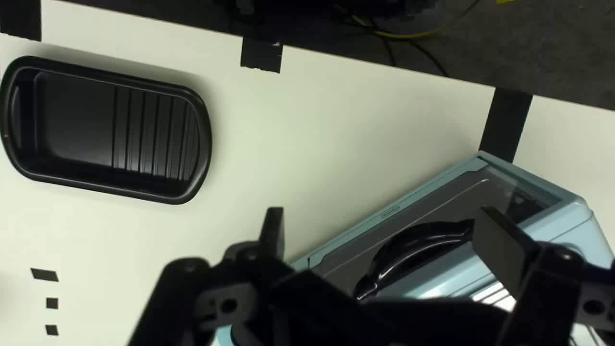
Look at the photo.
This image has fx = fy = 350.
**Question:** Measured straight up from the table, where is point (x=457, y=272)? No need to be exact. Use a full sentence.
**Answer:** Measured up from the table, point (x=457, y=272) is at 8 inches.

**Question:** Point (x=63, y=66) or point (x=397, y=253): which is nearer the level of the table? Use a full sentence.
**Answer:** Of point (x=63, y=66) and point (x=397, y=253), point (x=63, y=66) is lower.

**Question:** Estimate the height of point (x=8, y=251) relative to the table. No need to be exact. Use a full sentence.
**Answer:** Point (x=8, y=251) is 0 inches above the table.

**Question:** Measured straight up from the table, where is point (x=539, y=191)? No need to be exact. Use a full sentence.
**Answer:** Point (x=539, y=191) is 6 inches above the table.

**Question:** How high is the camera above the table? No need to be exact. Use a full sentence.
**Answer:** The lens's height over the table is 18 inches.

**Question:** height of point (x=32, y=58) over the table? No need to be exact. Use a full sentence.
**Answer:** Measured up from the table, point (x=32, y=58) is at 1 inch.

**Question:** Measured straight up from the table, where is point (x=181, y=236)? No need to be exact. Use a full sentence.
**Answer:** Point (x=181, y=236) is 0 inches above the table.

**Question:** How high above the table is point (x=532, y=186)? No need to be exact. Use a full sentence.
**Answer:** Relative to the table, the height of point (x=532, y=186) is 6 inches.

